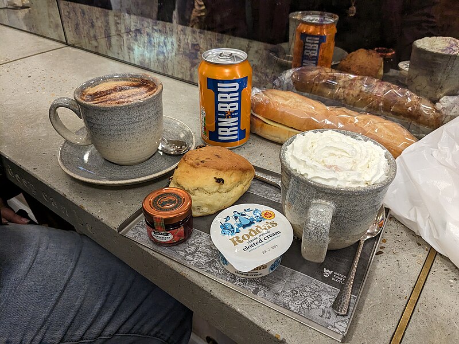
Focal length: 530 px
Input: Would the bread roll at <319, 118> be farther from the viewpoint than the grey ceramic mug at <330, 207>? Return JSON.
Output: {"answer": true}
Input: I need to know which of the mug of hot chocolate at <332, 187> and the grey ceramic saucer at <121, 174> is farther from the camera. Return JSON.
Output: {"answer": "grey ceramic saucer"}
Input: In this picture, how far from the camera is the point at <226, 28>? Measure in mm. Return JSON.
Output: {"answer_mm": 813}
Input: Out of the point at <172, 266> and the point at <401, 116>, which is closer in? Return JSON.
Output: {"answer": "point at <172, 266>"}
